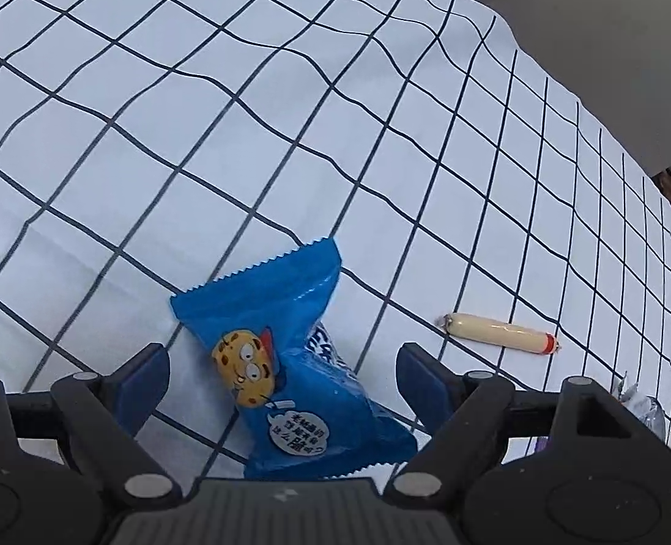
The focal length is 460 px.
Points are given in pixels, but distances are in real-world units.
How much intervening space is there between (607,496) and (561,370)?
230 millimetres

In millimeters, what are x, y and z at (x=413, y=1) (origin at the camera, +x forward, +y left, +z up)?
(302, -64, 204)

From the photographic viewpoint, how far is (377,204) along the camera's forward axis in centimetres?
23.4

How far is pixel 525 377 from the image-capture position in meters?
0.245

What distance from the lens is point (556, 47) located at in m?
0.931

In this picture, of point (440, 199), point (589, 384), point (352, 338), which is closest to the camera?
point (589, 384)

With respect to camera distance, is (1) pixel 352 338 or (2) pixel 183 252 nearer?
(2) pixel 183 252

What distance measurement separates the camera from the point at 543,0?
32.98 inches

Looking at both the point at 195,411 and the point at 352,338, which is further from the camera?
the point at 352,338

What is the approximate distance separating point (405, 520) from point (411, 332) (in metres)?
0.167

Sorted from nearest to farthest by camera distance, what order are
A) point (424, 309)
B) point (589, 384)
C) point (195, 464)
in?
point (589, 384) < point (195, 464) < point (424, 309)

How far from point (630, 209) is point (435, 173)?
241 mm

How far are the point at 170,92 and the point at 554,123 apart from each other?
11.87 inches

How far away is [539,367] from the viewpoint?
25.2cm

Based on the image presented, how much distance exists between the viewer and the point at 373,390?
0.669ft

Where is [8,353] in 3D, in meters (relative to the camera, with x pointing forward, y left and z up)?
(0.142, 0.124, -0.034)

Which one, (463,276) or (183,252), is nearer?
(183,252)

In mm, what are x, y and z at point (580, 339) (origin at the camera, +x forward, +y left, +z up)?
(276, -166, -47)

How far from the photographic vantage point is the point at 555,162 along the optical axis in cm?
32.1

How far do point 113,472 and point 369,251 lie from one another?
0.577 feet

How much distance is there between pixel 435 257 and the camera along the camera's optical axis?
240 millimetres

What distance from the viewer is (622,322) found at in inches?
12.03

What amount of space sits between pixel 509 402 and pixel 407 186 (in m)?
0.174
